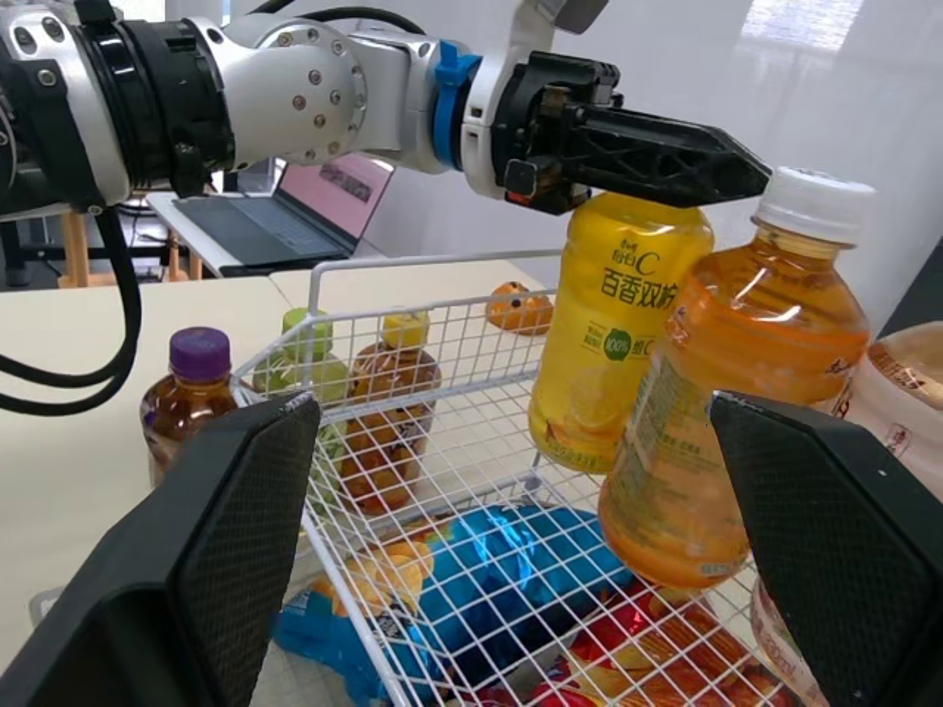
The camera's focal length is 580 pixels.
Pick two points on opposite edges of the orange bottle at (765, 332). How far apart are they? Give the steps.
Physical size ≈ 14.4 cm
Edge pixels: (634, 569), (848, 184)
Size in the image = √((848 - 634)² + (569 - 184)²) = 440 px
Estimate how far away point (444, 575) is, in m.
0.267
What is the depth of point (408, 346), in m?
0.363
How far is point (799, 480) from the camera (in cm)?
7.8
